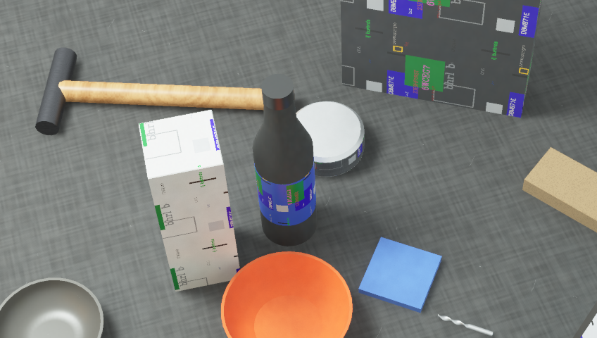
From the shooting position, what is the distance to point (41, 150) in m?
1.415

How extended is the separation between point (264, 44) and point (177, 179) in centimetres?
39.2

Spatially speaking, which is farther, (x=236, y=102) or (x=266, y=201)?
(x=236, y=102)

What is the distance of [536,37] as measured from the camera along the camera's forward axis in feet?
4.862

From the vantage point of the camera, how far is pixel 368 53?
54.83 inches

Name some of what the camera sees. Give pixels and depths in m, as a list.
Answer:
- hammer (129, 94): 1.428 m
- tile (400, 274): 1.290 m

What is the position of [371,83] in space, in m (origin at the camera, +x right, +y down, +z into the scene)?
(0.084, -0.098, 1.434)

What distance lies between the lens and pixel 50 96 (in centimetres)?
142.6

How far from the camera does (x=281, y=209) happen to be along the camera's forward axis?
126.9cm

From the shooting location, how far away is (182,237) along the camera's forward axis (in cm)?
122.1

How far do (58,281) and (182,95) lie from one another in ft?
0.890

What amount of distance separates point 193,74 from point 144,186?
0.167m

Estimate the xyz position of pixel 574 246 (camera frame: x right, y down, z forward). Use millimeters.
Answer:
(290, 82, 1311)

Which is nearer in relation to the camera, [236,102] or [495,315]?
[495,315]

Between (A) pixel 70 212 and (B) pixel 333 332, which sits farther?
(A) pixel 70 212

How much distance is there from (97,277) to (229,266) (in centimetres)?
14.5

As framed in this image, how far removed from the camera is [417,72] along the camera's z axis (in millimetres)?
1397

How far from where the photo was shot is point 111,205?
136.6cm
